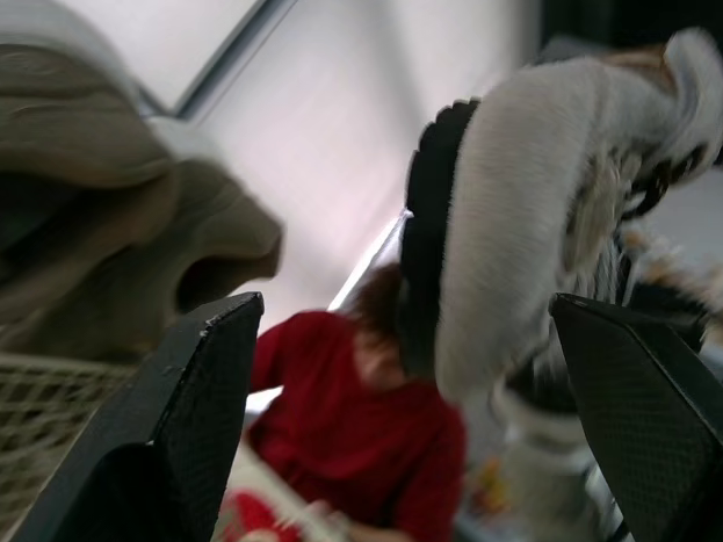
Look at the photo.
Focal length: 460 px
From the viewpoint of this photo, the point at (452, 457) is 0.912 m away.
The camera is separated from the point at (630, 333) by 0.076 m.
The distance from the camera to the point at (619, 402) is 0.078 m.
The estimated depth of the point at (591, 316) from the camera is 0.089 m.
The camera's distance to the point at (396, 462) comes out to 0.906 m.
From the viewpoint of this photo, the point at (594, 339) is 0.087 m away.
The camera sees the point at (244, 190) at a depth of 0.230 m.
